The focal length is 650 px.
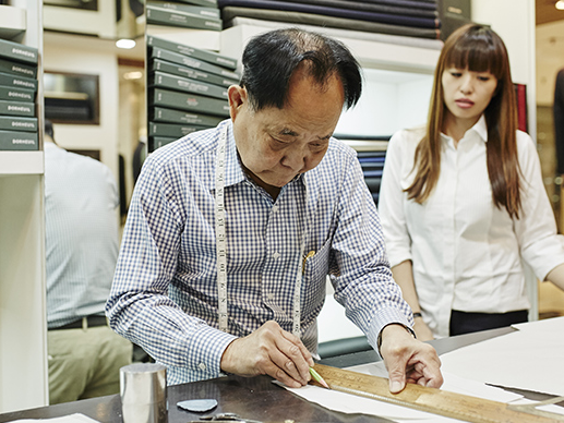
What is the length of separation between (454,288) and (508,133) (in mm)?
602

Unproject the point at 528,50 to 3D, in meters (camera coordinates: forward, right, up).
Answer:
(2.97, 1.12, 0.73)

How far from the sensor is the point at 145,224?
4.67 feet

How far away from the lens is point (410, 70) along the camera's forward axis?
2753 mm

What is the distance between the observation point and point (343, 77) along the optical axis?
4.36 ft

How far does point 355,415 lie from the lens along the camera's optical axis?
1088 millimetres

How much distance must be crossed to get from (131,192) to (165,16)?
0.64 metres

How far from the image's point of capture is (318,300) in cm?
167

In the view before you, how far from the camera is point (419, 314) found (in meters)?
2.32

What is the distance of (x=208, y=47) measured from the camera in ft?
7.71

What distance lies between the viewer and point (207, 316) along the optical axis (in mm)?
1518

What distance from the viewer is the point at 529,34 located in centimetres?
297

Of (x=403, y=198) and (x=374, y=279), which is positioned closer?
(x=374, y=279)

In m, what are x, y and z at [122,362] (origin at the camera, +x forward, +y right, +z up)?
(2.38, -0.59, -0.56)

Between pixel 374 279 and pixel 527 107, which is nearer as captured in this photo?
pixel 374 279

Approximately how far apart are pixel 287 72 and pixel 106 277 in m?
1.36

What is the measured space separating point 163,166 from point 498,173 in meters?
1.34

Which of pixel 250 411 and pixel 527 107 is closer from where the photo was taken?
pixel 250 411

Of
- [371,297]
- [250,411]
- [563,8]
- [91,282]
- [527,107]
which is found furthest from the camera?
[563,8]

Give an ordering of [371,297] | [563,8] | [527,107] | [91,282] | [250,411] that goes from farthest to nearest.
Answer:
[563,8] > [527,107] > [91,282] > [371,297] > [250,411]

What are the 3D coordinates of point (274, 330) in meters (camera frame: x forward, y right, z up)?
(1.24, -0.01, -0.23)

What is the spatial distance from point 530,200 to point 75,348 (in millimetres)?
1709

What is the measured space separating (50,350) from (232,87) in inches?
50.4
